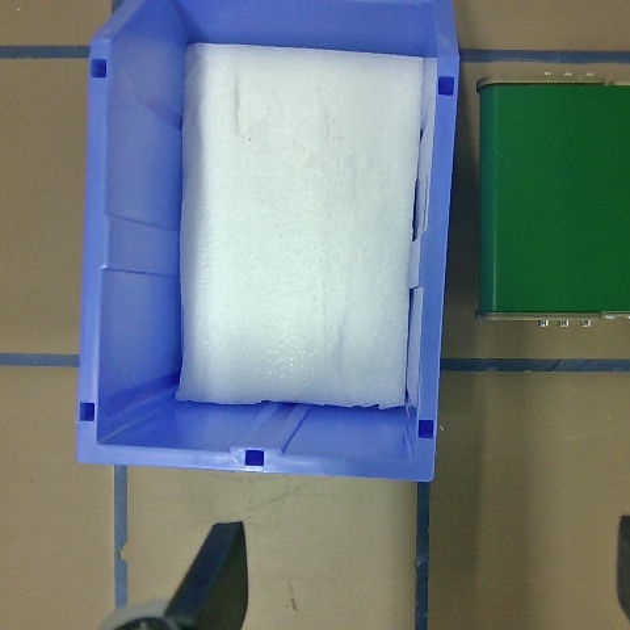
For the fingers to line up with the blue bin at [133, 420], the hand should shift 17 cm left.
For the fingers to line up with the white foam at [302, 137], the hand should shift 7 cm left.
The approach-axis offset between the TCP and the blue bin at [133, 420] is 22 cm.
Relative to the camera, the white foam at [302, 137] sits at a depth of 44 cm.
